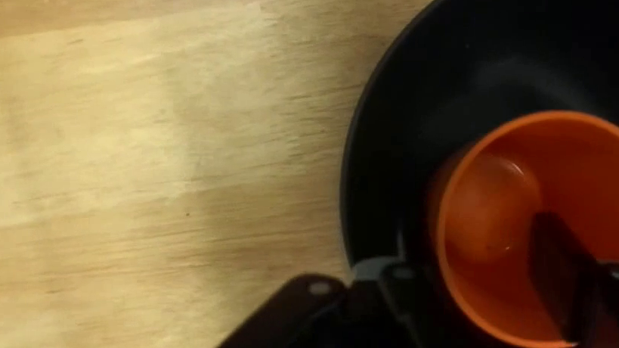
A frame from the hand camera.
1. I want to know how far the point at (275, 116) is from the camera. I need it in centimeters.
around 26.2 centimeters
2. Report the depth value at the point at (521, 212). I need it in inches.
around 9.0 inches
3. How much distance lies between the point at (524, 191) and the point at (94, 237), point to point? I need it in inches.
around 7.6 inches
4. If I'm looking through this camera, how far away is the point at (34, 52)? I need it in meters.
around 0.261 meters
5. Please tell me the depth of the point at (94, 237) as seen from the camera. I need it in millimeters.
around 265 millimeters
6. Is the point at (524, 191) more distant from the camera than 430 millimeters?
no
